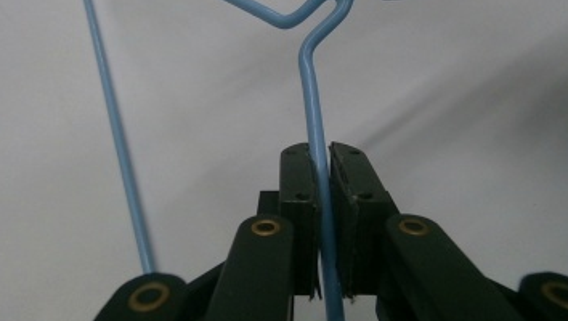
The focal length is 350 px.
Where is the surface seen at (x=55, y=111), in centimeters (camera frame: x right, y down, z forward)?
(-11.5, -2.5, 17.4)

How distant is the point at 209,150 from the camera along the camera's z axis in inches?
6.27

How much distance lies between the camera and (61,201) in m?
0.152

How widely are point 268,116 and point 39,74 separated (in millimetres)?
128

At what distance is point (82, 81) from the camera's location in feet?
0.595

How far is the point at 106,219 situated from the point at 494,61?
197 millimetres

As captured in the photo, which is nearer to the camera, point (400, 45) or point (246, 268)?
point (246, 268)

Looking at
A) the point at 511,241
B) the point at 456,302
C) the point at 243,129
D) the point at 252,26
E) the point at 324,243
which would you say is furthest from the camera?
the point at 252,26

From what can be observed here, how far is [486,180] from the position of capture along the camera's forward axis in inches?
5.74

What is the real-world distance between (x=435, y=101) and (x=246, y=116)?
0.295ft

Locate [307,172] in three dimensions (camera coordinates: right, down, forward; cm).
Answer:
(0.6, 0.3, 9.1)

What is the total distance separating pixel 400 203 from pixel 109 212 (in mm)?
122

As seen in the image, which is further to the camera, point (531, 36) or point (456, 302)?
point (531, 36)

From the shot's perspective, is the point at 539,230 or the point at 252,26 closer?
the point at 539,230

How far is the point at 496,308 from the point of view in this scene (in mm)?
51

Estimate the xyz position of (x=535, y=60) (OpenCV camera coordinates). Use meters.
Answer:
(0.125, -0.050, 0.171)

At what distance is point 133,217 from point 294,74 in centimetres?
10.0

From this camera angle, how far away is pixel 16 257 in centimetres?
14.2

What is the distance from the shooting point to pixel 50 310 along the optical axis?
5.21 inches

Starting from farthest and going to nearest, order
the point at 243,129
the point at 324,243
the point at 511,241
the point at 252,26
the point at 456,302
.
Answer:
the point at 252,26 → the point at 243,129 → the point at 511,241 → the point at 324,243 → the point at 456,302

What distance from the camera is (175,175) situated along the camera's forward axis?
155 mm

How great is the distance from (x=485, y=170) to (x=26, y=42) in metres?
0.249

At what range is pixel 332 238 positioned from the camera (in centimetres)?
8.8
